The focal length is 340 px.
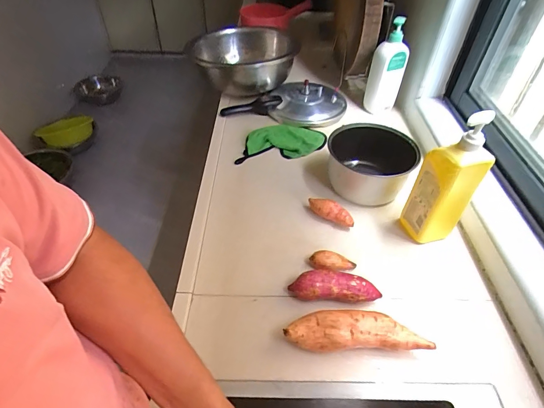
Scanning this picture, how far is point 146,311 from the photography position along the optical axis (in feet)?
1.216

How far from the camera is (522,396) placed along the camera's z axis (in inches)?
20.58

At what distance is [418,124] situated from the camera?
40.82 inches

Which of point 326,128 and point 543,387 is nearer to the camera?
point 543,387

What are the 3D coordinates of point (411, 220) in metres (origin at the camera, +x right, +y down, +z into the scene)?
(0.295, 0.034, 0.730)

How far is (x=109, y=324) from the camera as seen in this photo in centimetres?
35.7

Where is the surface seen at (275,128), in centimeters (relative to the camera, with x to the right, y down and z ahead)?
(1.0, -21.7, 99.6)

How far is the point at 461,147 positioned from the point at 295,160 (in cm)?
41.3

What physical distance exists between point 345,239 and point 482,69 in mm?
622

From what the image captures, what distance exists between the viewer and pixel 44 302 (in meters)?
0.245

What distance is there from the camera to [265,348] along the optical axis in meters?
0.571

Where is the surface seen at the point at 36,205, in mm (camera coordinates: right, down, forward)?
(-203, 1, 297)

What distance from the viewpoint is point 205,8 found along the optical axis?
2.537 metres

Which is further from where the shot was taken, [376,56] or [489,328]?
[376,56]

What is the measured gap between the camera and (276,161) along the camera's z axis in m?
0.942

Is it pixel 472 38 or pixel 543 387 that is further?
pixel 472 38

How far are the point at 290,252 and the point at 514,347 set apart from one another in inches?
16.42

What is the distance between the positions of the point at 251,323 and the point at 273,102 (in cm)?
69.4

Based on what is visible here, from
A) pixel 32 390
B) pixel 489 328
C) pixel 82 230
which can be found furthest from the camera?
pixel 489 328

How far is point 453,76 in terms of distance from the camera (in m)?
0.995

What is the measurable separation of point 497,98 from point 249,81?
74.7cm

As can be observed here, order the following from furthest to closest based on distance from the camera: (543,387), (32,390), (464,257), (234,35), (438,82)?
(234,35) → (438,82) → (464,257) → (543,387) → (32,390)

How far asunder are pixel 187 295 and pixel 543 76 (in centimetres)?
90.4
